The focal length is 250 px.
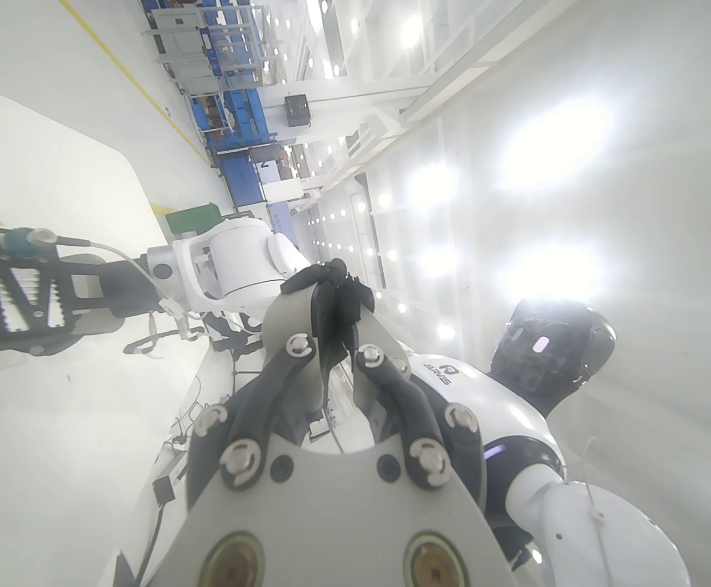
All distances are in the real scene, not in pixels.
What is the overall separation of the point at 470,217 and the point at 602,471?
10.278 feet

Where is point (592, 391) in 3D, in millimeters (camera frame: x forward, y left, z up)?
(2608, -2633, -1050)

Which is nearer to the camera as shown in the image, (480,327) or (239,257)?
(239,257)

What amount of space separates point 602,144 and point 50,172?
2816 mm

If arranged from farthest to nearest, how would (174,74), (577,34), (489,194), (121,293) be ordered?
(174,74)
(489,194)
(577,34)
(121,293)

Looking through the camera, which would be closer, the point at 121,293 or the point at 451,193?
the point at 121,293

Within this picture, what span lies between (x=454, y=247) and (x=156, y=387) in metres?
3.730

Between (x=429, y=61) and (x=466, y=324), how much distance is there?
365.9cm

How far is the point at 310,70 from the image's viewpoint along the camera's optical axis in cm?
525.6

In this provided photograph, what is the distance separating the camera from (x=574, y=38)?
6.087 feet

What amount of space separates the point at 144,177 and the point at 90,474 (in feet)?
8.603

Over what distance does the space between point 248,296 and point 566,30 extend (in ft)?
10.138

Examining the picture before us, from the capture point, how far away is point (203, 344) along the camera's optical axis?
2.267 feet

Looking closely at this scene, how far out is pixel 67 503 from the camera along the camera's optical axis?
263mm

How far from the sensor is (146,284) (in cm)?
27.5

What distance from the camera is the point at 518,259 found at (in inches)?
102.56

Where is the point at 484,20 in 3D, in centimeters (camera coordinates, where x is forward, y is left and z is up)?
(241.3, -138.9, 263.7)

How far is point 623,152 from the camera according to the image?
1.713 metres

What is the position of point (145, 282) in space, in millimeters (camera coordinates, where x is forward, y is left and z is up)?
(275, 218, 10)

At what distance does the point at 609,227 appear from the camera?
75.56 inches

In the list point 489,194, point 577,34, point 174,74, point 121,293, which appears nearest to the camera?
point 121,293

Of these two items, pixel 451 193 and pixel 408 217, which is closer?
pixel 451 193

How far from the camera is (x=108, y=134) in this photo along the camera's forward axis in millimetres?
1753
